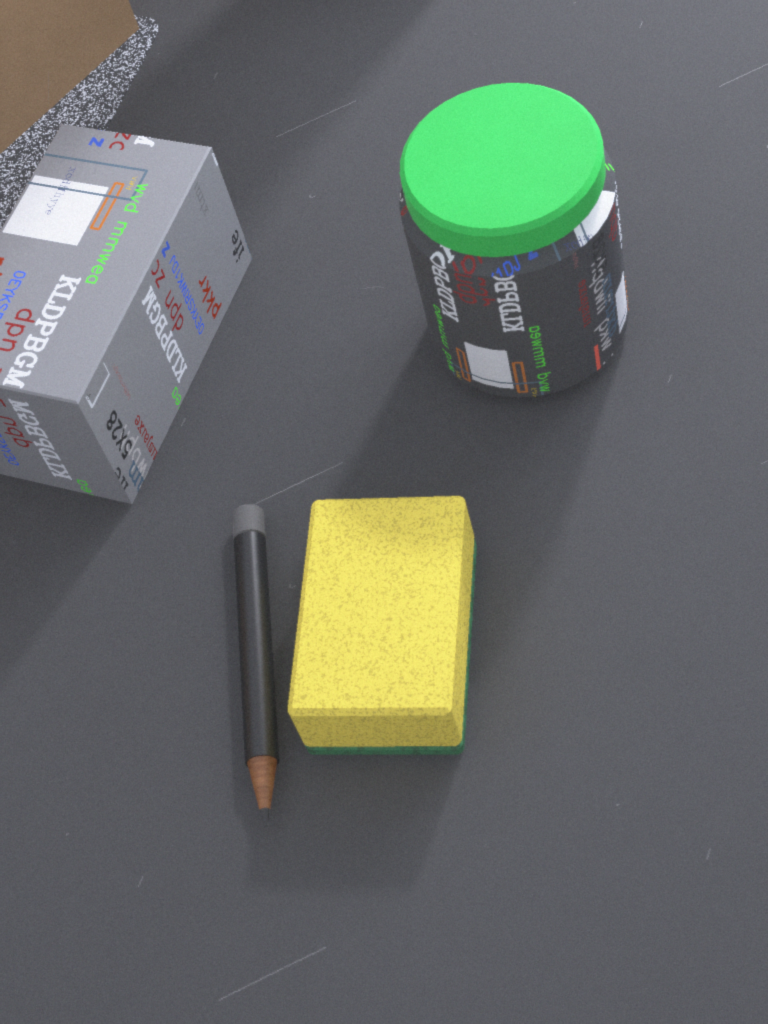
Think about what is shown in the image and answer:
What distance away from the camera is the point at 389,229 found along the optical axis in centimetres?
77.5

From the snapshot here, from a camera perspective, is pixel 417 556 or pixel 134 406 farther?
pixel 134 406

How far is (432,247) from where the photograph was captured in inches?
25.88

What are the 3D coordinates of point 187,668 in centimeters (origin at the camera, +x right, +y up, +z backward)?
(-7.3, -5.8, -67.8)

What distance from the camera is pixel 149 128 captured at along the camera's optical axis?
833 mm

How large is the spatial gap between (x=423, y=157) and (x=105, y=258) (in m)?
0.13

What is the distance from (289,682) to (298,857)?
0.223 ft

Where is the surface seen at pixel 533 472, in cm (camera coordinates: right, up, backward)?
(5.7, 1.5, -69.7)

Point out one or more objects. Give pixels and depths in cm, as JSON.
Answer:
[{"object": "sponge", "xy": [385, 627], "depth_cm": 63.3}, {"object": "jar", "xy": [515, 238], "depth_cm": 63.6}]

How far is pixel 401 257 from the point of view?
76.6cm

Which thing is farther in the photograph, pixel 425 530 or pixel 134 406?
pixel 134 406

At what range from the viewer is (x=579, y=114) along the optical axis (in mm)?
656

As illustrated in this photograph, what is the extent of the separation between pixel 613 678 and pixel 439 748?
66 millimetres

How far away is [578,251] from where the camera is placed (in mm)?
650

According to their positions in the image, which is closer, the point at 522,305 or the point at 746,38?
the point at 522,305

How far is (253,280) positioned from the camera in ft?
2.54

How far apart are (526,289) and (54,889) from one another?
26.9 cm

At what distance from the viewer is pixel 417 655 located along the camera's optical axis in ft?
2.05
